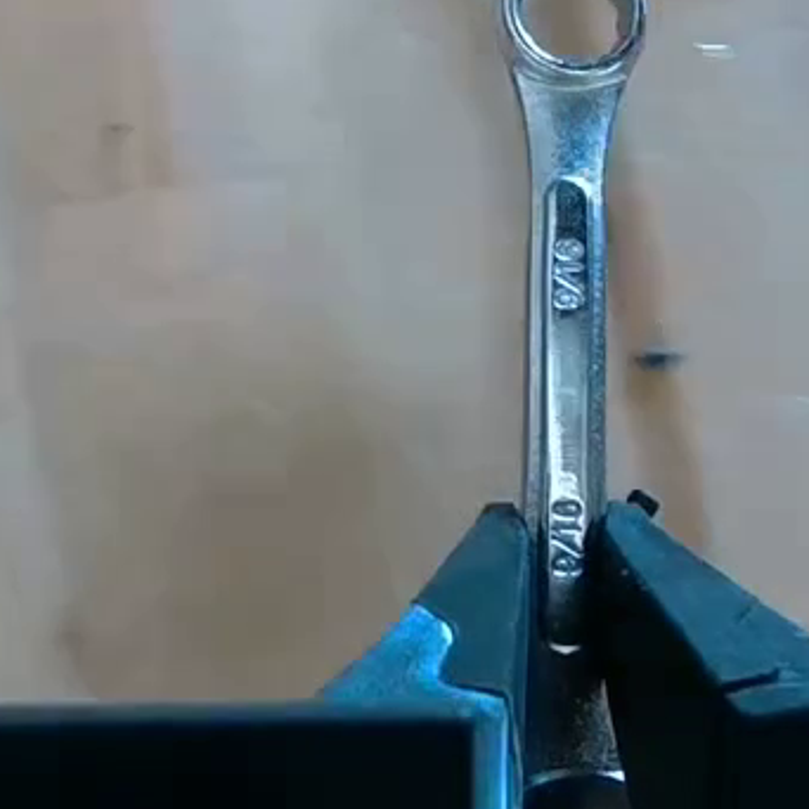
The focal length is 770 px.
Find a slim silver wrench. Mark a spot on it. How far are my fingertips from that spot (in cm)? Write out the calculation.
Where the fingertips would meet: pixel (564, 538), depth ≈ 10.9 cm
Slim silver wrench: pixel (566, 86), depth ≈ 11.6 cm
Ahead = object depth − fingertip depth = 11.6 − 10.9 = 0.7 cm
Right of the fingertips ≈ 0.1 cm
Down from the fingertips ≈ -6.7 cm
Distance = √(ahead² + right² + down²) = √(0.7² + 0.1² + (-6.7)²) = 6.7 cm
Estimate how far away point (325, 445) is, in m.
0.119
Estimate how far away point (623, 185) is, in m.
0.132
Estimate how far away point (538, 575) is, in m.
0.098
